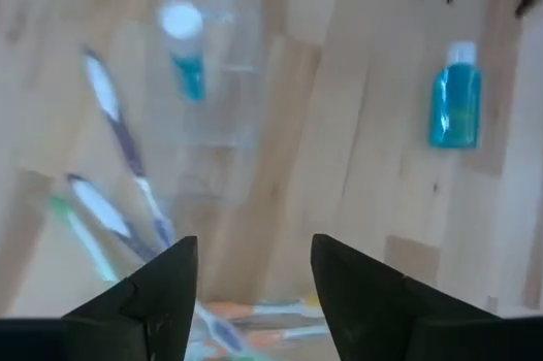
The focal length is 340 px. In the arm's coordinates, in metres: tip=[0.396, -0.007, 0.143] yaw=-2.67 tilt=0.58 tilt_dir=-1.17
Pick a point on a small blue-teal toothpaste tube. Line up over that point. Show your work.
Small blue-teal toothpaste tube: at (181, 19)
Going straight down, the gripper lands at: (233, 258)
Offset right in the image ≈ -0.034 m
Offset up in the image ≈ 0.130 m
Image right, in the arm's axes = (cos(yaw), sin(yaw)) = (cos(-2.67), sin(-2.67)) = (-0.891, -0.454)
Image up, in the arm's axes = (-sin(yaw), cos(yaw)) = (0.454, -0.891)
Move = offset right × image right + offset up × image up = -0.034 × (-0.891, -0.454) + 0.130 × (0.454, -0.891) = (0.089, -0.100) m
New position = tip + move = (0.396, -0.007) + (0.089, -0.100) = (0.485, -0.107) m
Length of the move = √(0.089² + (-0.100)²) = 0.134 m
Lined up already (within 0.02 m)? 0.134 ≥ 0.02, so no
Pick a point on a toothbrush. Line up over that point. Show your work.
Toothbrush: at (98, 77)
Going straight down, the gripper lands at: (233, 258)
Offset right in the image ≈ -0.110 m
Offset up in the image ≈ 0.145 m
Image right, in the arm's axes = (cos(yaw), sin(yaw)) = (cos(-2.67), sin(-2.67)) = (-0.891, -0.454)
Image up, in the arm's axes = (-sin(yaw), cos(yaw)) = (0.454, -0.891)
Move = offset right × image right + offset up × image up = -0.110 × (-0.891, -0.454) + 0.145 × (0.454, -0.891) = (0.164, -0.079) m
New position = tip + move = (0.396, -0.007) + (0.164, -0.079) = (0.560, -0.086) m
Length of the move = √(0.164² + (-0.079)²) = 0.182 m
Lined up already (within 0.02 m)? 0.182 ≥ 0.02, so no
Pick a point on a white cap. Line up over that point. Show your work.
White cap: at (464, 47)
Going straight down, the gripper lands at: (233, 258)
Offset right in the image ≈ 0.213 m
Offset up in the image ≈ 0.190 m
Image right, in the arm's axes = (cos(yaw), sin(yaw)) = (cos(-2.67), sin(-2.67)) = (-0.891, -0.454)
Image up, in the arm's axes = (-sin(yaw), cos(yaw)) = (0.454, -0.891)
Move = offset right × image right + offset up × image up = 0.213 × (-0.891, -0.454) + 0.190 × (0.454, -0.891) = (-0.104, -0.266) m
New position = tip + move = (0.396, -0.007) + (-0.104, -0.266) = (0.292, -0.273) m
Length of the move = √((-0.104)² + (-0.266)²) = 0.286 m
Lined up already (within 0.02 m)? 0.286 ≥ 0.02, so no
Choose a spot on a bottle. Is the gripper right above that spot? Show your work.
Bottle: at (456, 88)
Going straight down, the gripper lands at: (233, 258)
Offset right in the image ≈ 0.187 m
Offset up in the image ≈ 0.139 m
Image right, in the arm's axes = (cos(yaw), sin(yaw)) = (cos(-2.67), sin(-2.67)) = (-0.891, -0.454)
Image up, in the arm's axes = (-sin(yaw), cos(yaw)) = (0.454, -0.891)
Move = offset right × image right + offset up × image up = 0.187 × (-0.891, -0.454) + 0.139 × (0.454, -0.891) = (-0.104, -0.209) m
New position = tip + move = (0.396, -0.007) + (-0.104, -0.209) = (0.292, -0.216) m
Length of the move = √((-0.104)² + (-0.209)²) = 0.233 m
Lined up (within 0.02 m)? 0.233 ≥ 0.02, so no
